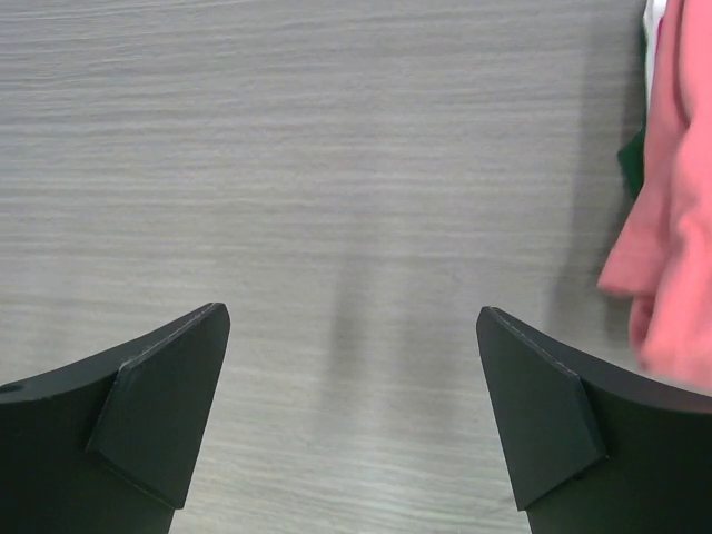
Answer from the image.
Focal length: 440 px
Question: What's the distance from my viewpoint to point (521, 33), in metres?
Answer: 0.303 m

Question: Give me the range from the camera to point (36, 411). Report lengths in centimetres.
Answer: 6.3 cm

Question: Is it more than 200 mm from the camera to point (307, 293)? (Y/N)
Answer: Y

